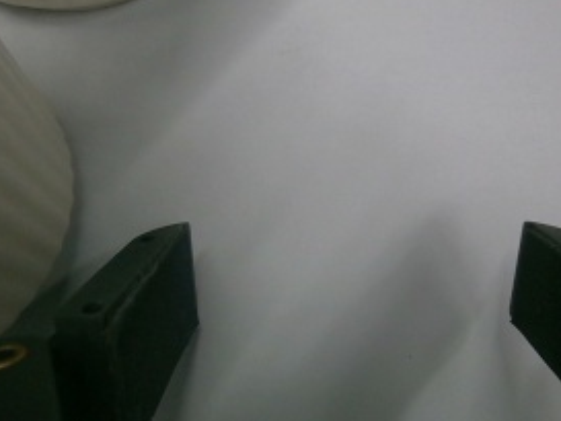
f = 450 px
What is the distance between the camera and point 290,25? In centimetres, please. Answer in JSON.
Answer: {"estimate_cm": 13.5}
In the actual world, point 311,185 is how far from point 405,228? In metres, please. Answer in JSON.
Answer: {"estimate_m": 0.028}
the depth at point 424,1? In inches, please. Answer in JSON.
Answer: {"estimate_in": 5.6}
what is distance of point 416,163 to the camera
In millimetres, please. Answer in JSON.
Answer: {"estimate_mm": 123}
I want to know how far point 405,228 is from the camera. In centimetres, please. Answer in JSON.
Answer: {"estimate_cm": 11.7}
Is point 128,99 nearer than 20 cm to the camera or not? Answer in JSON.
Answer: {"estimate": true}
